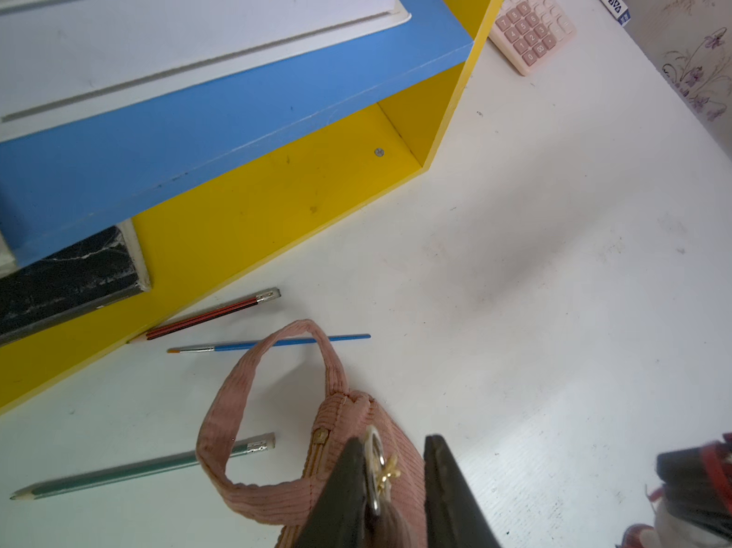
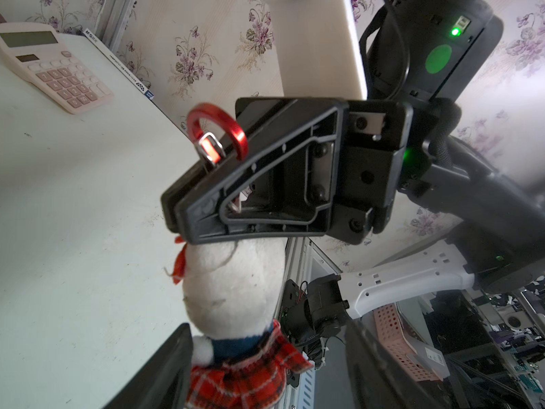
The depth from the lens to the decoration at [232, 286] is 3.6in.
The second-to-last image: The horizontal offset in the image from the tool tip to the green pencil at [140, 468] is 7.4in to the left.
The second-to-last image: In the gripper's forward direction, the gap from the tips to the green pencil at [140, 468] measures 3.2in.
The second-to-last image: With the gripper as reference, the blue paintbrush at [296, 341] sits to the left.
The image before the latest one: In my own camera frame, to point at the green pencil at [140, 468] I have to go down.
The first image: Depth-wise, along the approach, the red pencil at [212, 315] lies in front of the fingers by 6.1in.
